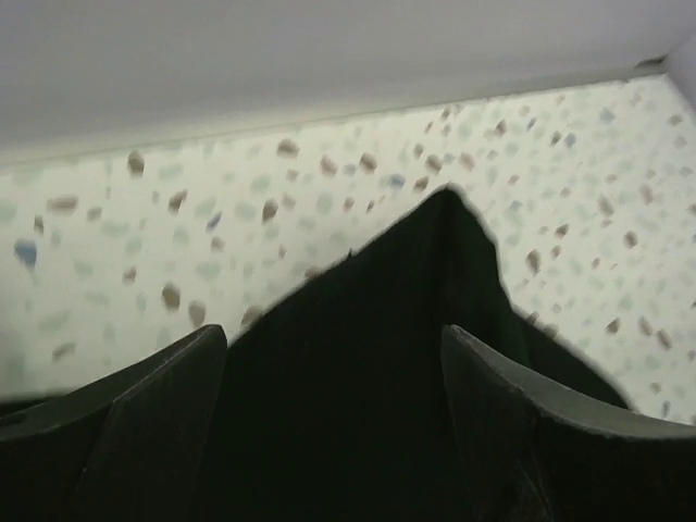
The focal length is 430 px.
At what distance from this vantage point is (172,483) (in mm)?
102

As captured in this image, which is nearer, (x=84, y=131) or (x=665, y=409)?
(x=84, y=131)

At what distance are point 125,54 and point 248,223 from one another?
0.151 metres

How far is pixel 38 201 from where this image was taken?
0.314m

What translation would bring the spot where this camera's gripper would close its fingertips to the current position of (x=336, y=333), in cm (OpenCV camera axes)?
(-0.5, 2.6, 16.5)

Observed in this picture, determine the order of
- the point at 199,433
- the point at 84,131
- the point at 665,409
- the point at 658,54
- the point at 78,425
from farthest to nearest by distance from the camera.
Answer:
1. the point at 658,54
2. the point at 665,409
3. the point at 84,131
4. the point at 199,433
5. the point at 78,425

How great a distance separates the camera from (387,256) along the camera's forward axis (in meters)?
0.335

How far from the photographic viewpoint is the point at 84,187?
327mm

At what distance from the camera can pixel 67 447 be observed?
0.065m

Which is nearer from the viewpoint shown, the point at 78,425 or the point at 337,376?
the point at 78,425

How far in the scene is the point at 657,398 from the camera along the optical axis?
39.3 centimetres

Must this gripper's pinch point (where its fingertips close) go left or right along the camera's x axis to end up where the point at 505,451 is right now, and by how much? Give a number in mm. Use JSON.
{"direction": "right", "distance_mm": 40}

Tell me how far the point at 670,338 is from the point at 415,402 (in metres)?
0.300

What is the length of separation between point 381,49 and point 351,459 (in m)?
0.361

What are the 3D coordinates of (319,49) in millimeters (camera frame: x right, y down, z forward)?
(-32, -192, 376)

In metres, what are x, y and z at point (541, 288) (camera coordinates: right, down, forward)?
(0.179, 0.023, 0.406)

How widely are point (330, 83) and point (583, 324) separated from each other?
0.340 meters

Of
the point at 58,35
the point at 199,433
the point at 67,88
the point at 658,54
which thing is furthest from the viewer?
the point at 658,54

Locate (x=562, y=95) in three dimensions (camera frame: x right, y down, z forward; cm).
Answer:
(26.3, -21.5, 53.2)

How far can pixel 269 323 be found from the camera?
30.9 centimetres

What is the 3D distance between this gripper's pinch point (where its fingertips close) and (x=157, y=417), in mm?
65

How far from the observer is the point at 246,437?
0.278m

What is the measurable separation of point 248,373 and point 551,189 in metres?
0.370

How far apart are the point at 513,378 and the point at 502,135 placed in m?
0.437

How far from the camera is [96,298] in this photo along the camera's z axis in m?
0.299

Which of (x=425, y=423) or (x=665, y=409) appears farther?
(x=665, y=409)

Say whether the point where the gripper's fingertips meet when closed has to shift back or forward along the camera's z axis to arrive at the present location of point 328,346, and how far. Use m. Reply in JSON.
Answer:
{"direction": "forward", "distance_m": 0.161}
